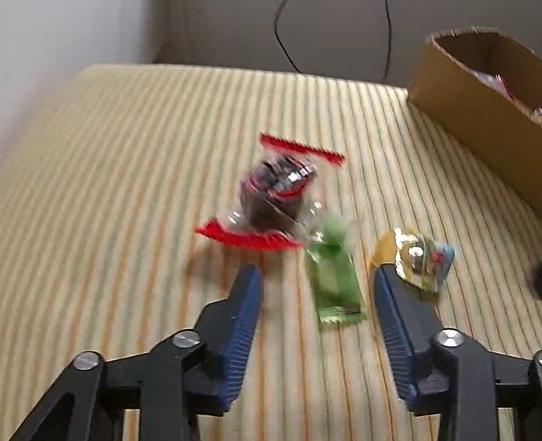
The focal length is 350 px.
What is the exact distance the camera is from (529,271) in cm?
17.6

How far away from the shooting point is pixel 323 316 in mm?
158

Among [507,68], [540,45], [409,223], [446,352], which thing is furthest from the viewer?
[540,45]

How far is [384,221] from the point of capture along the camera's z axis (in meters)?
0.195

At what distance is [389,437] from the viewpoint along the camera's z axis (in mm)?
122

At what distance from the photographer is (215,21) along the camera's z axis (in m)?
0.514

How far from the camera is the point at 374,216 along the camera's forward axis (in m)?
0.197

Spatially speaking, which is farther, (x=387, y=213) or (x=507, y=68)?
(x=507, y=68)

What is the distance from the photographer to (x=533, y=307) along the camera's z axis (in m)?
0.161

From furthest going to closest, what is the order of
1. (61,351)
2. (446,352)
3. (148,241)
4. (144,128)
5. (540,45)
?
1. (540,45)
2. (144,128)
3. (148,241)
4. (61,351)
5. (446,352)

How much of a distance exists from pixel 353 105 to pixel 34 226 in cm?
24.7

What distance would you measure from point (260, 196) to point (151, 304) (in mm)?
74

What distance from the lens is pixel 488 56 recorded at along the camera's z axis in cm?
30.5

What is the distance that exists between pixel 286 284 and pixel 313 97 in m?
0.162

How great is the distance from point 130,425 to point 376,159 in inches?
8.44

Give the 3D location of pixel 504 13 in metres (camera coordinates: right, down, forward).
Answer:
(0.417, -0.372, 0.436)

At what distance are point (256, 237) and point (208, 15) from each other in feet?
1.643

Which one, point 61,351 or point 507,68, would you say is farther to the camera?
point 507,68

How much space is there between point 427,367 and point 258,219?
11.6 cm

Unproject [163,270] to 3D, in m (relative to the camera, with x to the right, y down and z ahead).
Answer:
(-0.054, 0.025, 0.165)

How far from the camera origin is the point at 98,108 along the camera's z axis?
0.771ft

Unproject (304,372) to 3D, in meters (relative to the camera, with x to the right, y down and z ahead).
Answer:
(0.013, 0.067, 0.141)

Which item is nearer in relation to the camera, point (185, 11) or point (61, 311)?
point (61, 311)
